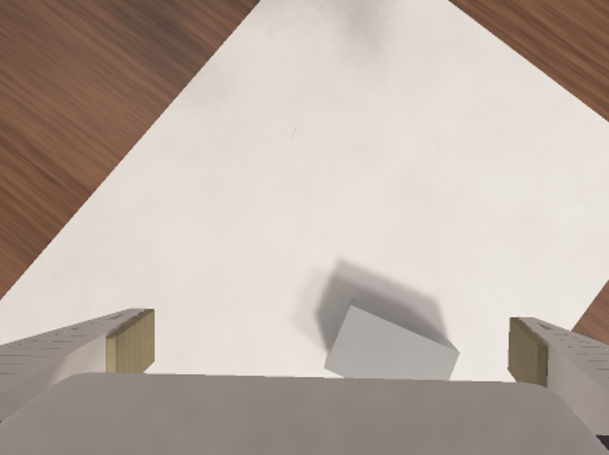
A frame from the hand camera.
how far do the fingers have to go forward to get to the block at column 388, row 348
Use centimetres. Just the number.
11.2
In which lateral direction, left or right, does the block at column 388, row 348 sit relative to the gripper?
right
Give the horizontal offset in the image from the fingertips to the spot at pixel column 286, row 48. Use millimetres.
left 40
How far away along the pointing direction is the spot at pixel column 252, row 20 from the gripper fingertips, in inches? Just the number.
6.5
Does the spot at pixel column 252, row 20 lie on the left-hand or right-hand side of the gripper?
left
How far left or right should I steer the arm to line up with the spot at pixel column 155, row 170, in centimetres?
left 12.1
